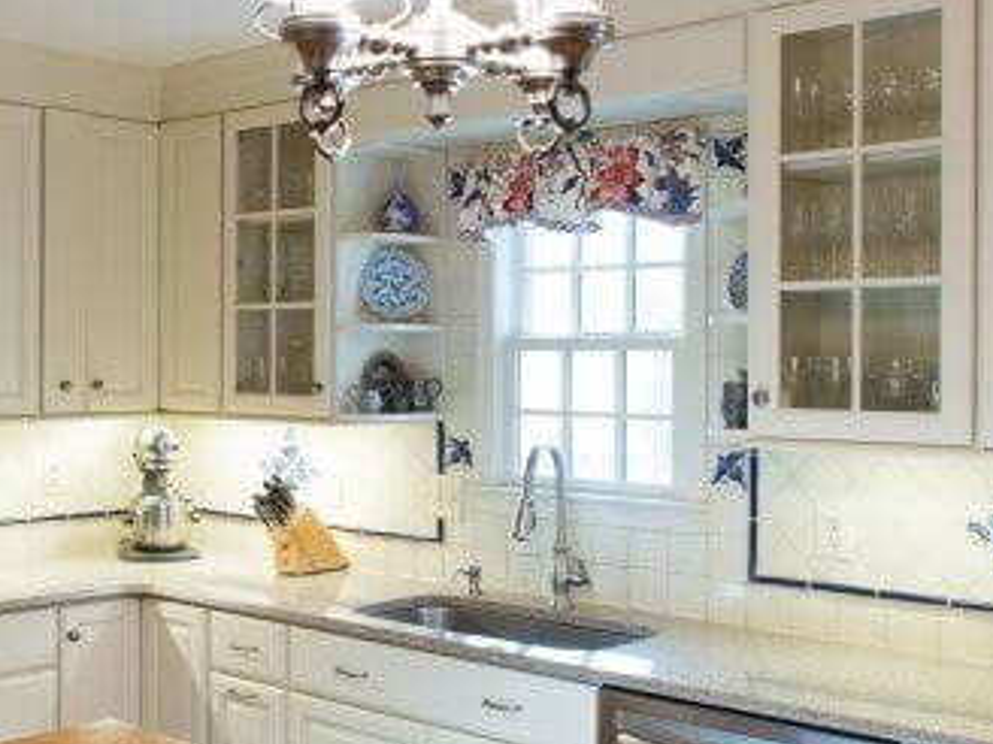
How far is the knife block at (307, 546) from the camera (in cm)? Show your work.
Opposite edges: (270, 556), (349, 556)
True size ≈ 23.0 cm
Size in the image = 349 - 270 = 79 px
Focal length ≈ 1480 px
Distance from the camera = focal length × true size / size in the image = 1480 × 23.0 / 79 = 430.9 cm
